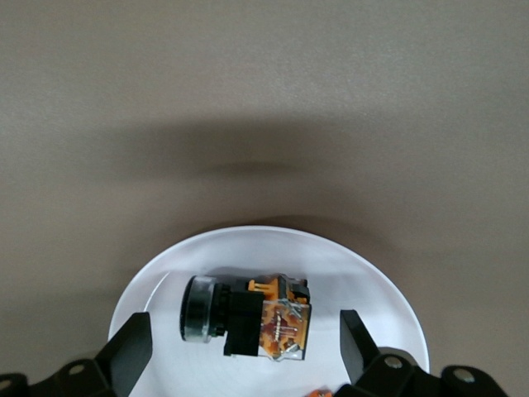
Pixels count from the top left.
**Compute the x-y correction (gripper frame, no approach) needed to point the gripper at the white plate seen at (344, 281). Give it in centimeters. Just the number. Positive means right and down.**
[+5.5, -1.1]

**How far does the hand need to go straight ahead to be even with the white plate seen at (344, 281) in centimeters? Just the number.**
1.9

